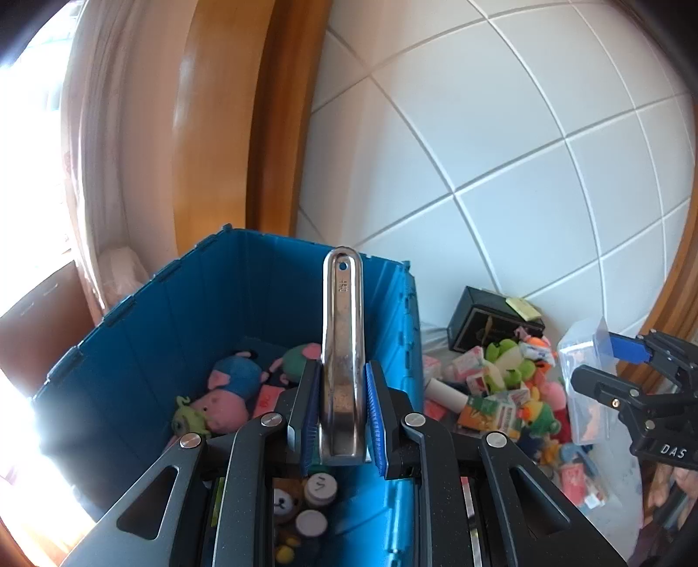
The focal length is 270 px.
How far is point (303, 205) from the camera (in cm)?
79.6
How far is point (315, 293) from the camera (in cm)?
59.4
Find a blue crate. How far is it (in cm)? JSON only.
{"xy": [245, 288], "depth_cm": 61.7}
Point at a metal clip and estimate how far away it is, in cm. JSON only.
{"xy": [343, 392], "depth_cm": 11.1}
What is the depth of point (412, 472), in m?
0.066
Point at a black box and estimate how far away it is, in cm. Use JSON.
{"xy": [483, 319], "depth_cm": 70.3}
